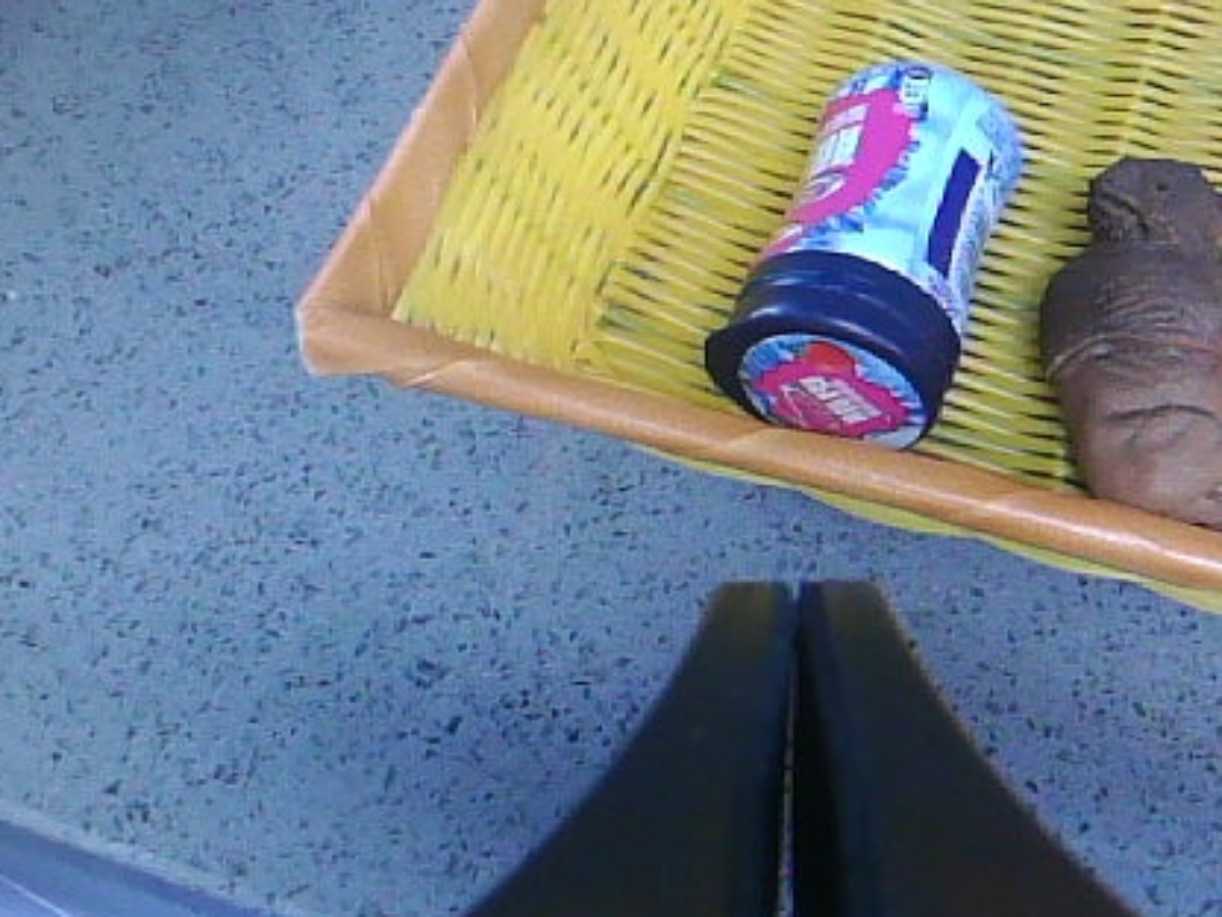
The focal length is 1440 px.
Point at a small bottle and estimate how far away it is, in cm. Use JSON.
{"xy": [838, 342], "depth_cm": 27.9}
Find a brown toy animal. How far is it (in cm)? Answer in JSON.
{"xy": [1150, 339], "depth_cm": 30.5}
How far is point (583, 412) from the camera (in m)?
0.243
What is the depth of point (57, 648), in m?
0.299
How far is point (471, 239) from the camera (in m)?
0.286
